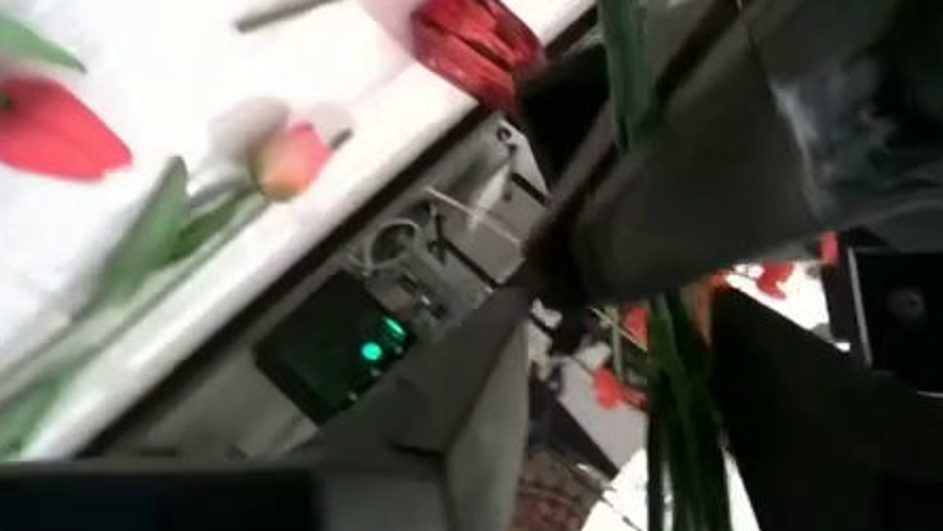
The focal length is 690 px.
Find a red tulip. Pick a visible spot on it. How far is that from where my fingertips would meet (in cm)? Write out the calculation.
Where the fingertips would meet: at (623, 319), depth ~ 10.9 cm
Red tulip: at (45, 136), depth ~ 23.5 cm
Forward = object depth - fingertip depth = 23.5 - 10.9 = 12.6 cm
Right of the fingertips ~ -18.9 cm
Down from the fingertips ~ -4.1 cm
Total distance = sqrt(forward**2 + right**2 + down**2) = sqrt(12.6**2 + (-18.9)**2 + (-4.1)**2) = 23.1 cm
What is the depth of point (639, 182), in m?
0.097
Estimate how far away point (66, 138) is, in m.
0.240
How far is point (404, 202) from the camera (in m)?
0.589
